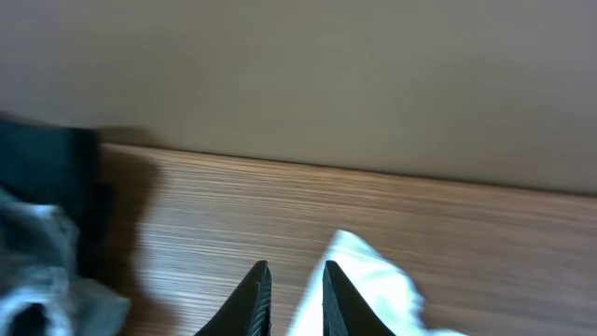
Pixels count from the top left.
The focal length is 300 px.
<question>Teleop here — fingers closer to the black garment seen at (x=48, y=155) or the blue garment seen at (x=86, y=309)?
1: the black garment 2: the blue garment</question>
<answer>2</answer>
